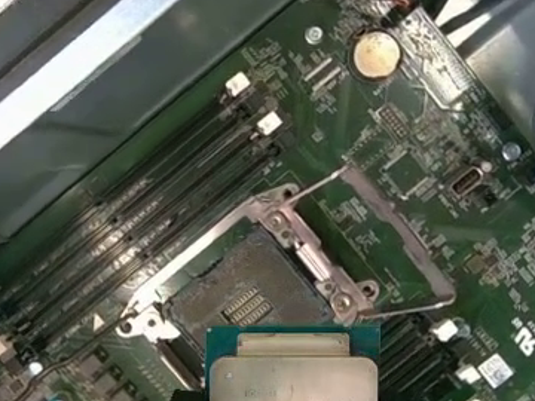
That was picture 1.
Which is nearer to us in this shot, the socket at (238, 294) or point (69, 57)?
Point (69, 57)
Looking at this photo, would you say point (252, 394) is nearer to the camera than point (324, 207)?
Yes
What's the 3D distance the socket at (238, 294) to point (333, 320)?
4.4 cm
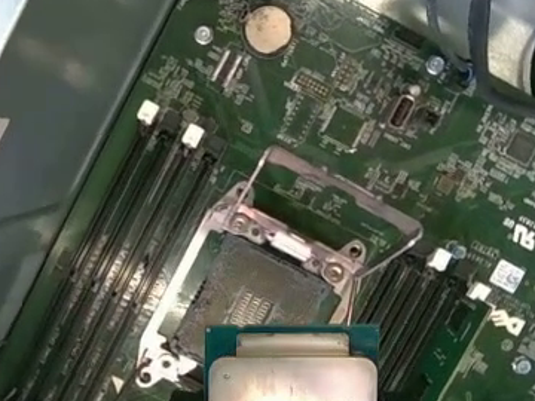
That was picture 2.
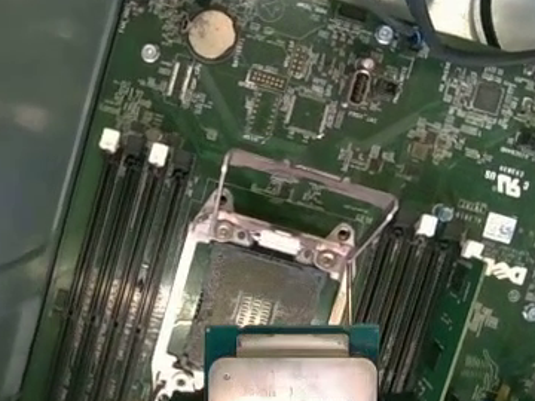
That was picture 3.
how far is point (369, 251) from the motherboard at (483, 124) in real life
7.6 cm
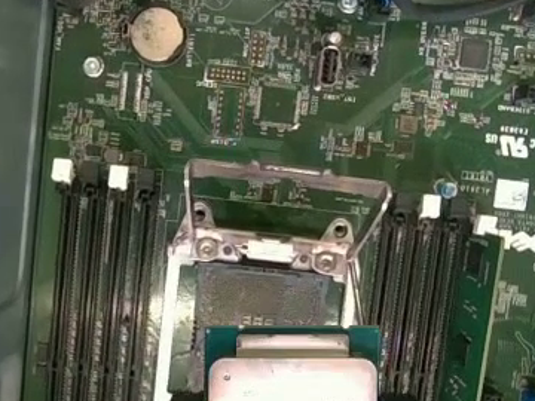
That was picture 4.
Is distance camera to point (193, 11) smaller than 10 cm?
No
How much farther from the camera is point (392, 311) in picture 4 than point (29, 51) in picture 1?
13.0 cm
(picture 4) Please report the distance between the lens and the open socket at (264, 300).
23.4 cm
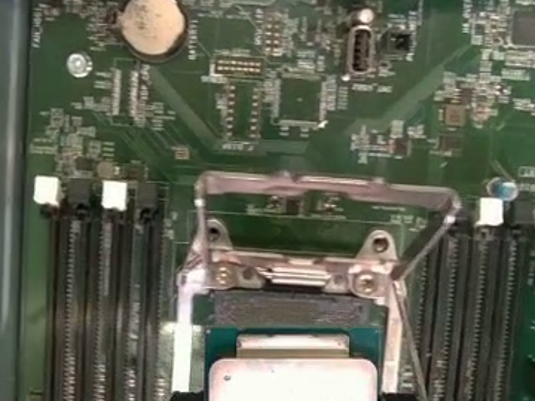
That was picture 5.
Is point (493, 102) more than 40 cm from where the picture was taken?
No
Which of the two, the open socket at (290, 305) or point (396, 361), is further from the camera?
Point (396, 361)
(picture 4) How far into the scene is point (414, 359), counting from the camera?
24.1 cm
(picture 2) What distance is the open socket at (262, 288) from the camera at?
26.1 cm
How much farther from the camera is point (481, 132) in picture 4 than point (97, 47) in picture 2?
4.4 cm
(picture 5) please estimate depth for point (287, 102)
19.4 cm
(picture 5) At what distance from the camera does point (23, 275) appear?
19.4 cm
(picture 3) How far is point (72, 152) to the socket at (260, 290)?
10.1 cm
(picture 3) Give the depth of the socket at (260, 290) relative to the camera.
26.1 cm
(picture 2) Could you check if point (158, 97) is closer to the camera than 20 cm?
No
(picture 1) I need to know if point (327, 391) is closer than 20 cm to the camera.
Yes
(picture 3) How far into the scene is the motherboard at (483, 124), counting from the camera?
26.0 cm
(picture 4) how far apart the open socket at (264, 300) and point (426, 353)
6.9 cm
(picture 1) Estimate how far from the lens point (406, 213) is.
26.4 cm
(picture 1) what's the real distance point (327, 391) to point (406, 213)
13.5 cm
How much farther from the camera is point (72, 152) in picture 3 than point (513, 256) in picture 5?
5.0 cm
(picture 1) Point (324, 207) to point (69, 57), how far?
16.9 cm
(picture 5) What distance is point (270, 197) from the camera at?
19.7 cm
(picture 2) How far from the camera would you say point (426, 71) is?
25.8 cm
